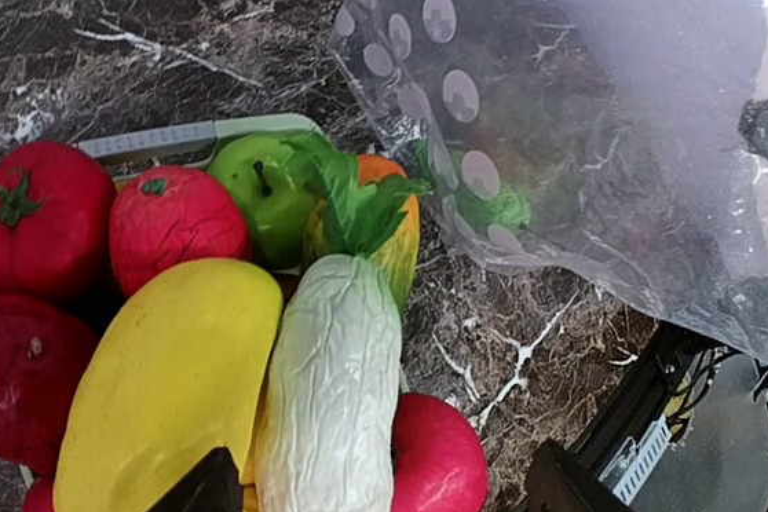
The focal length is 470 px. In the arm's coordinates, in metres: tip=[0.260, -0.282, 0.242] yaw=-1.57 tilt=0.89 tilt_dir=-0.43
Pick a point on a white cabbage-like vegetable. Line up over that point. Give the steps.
White cabbage-like vegetable: at (324, 465)
Spot straight below the gripper: (299, 444)
Error right in the image: about 0.008 m
Error up in the image: about -0.008 m
Image right, in the arm's axes = (cos(yaw), sin(yaw)) = (cos(-1.57), sin(-1.57)) = (0.001, -1.000)
Image up, in the arm's axes = (-sin(yaw), cos(yaw)) = (1.000, 0.001)
Move = error right * image right + error up * image up = 0.008 * (0.001, -1.000) + (-0.008) * (1.000, 0.001) = (-0.008, -0.008) m
New position = tip + move = (0.260, -0.282) + (-0.008, -0.008) = (0.252, -0.290) m
Length of the move = sqrt((-0.008)^2 + (-0.008)^2) = 0.011 m
Lined up to begin with (within 0.02 m)? 0.011 < 0.02, so yes
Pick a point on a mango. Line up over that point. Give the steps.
Mango: at (171, 383)
Spot straight below the gripper: (299, 444)
Error right in the image: about -0.043 m
Error up in the image: about 0.018 m
Image right, in the arm's axes = (cos(yaw), sin(yaw)) = (cos(-1.57), sin(-1.57)) = (0.001, -1.000)
Image up, in the arm's axes = (-sin(yaw), cos(yaw)) = (1.000, 0.001)
Move = error right * image right + error up * image up = -0.043 * (0.001, -1.000) + 0.018 * (1.000, 0.001) = (0.018, 0.043) m
New position = tip + move = (0.260, -0.282) + (0.018, 0.043) = (0.278, -0.239) m
Length of the move = sqrt(0.018^2 + 0.043^2) = 0.047 m
Lined up to begin with (within 0.02 m)? 0.047 >= 0.02, so no
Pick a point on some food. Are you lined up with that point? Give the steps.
Food: at (174, 215)
Spot straight below the gripper: (299, 444)
Error right in the image: about -0.048 m
Error up in the image: about 0.082 m
Image right, in the arm's axes = (cos(yaw), sin(yaw)) = (cos(-1.57), sin(-1.57)) = (0.001, -1.000)
Image up, in the arm's axes = (-sin(yaw), cos(yaw)) = (1.000, 0.001)
Move = error right * image right + error up * image up = -0.048 * (0.001, -1.000) + 0.082 * (1.000, 0.001) = (0.082, 0.048) m
New position = tip + move = (0.260, -0.282) + (0.082, 0.048) = (0.342, -0.234) m
Length of the move = sqrt(0.082^2 + 0.048^2) = 0.095 m
Lined up (within 0.02 m)? 0.095 >= 0.02, so no
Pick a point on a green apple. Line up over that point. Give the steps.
Green apple: at (274, 197)
Spot straight below the gripper: (299, 444)
Error right in the image: about 0.003 m
Error up in the image: about 0.116 m
Image right, in the arm's axes = (cos(yaw), sin(yaw)) = (cos(-1.57), sin(-1.57)) = (0.001, -1.000)
Image up, in the arm's axes = (-sin(yaw), cos(yaw)) = (1.000, 0.001)
Move = error right * image right + error up * image up = 0.003 * (0.001, -1.000) + 0.116 * (1.000, 0.001) = (0.116, -0.003) m
New position = tip + move = (0.260, -0.282) + (0.116, -0.003) = (0.376, -0.285) m
Length of the move = sqrt(0.116^2 + (-0.003)^2) = 0.116 m
Lined up to begin with (within 0.02 m)? 0.116 >= 0.02, so no
